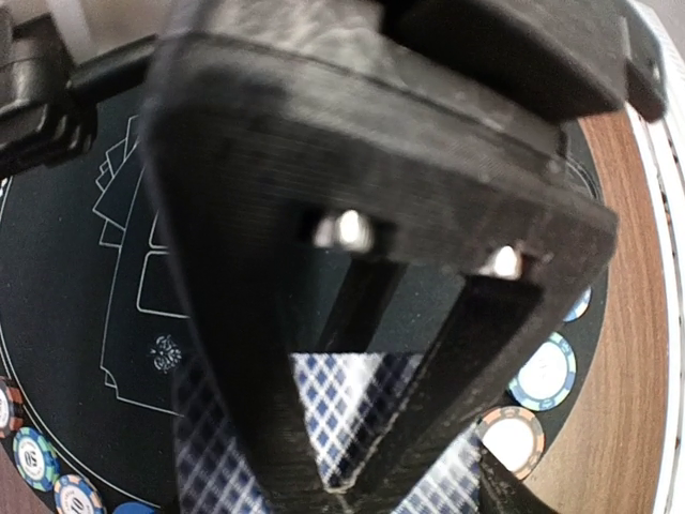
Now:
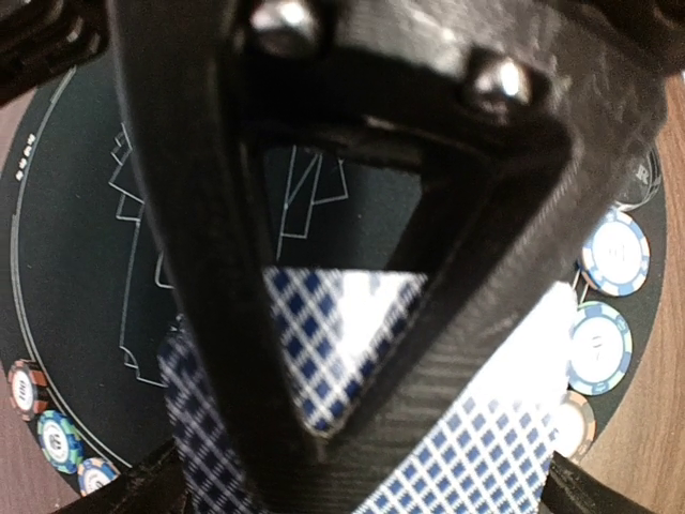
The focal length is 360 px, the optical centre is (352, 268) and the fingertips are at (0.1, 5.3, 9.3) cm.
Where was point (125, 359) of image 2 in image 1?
[105, 379]
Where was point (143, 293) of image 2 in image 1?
[124, 317]
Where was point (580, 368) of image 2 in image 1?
[527, 387]
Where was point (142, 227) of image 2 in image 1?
[123, 253]
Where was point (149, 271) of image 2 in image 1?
[130, 296]
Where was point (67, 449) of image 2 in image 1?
[44, 466]
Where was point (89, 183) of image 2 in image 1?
[71, 208]
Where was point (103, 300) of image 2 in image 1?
[83, 321]
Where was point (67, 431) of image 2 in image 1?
[44, 448]
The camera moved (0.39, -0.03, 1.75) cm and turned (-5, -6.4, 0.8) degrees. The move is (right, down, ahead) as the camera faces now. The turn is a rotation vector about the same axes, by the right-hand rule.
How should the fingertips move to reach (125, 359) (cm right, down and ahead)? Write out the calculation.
In image 1: (105, 379)
Lens distortion: too large to triangulate
Depth ≈ 16.1 cm
Right of the camera ≈ -12.0 cm
Down from the camera ≈ 4.8 cm
Offset = (right, down, depth) - fingertips = (-12.0, 4.8, 16.1) - (0.1, 5.3, 9.3) = (-12.1, -0.5, 6.8) cm
If I closed now, would that point be between the fingertips? no
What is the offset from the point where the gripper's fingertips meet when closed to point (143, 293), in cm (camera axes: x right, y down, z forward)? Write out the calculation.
In image 1: (124, 317)
Lens distortion: too large to triangulate
Depth ≈ 16.6 cm
Right of the camera ≈ -10.8 cm
Down from the camera ≈ 1.3 cm
Offset = (right, down, depth) - fingertips = (-10.8, 1.3, 16.6) - (0.1, 5.3, 9.3) = (-10.9, -4.0, 7.3) cm
If I closed now, would that point be between the fingertips? no
